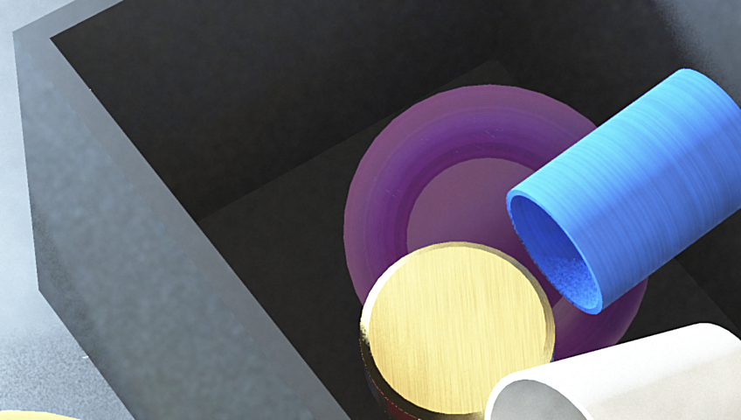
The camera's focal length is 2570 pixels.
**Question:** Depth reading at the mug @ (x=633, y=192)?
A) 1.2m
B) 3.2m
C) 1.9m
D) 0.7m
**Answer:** A

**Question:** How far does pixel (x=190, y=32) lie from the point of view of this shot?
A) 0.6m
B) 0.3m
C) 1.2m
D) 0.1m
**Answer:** C

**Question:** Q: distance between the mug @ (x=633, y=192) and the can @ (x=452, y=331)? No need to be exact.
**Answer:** 0.1m

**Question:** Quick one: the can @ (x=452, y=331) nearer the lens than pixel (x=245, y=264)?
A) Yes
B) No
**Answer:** A

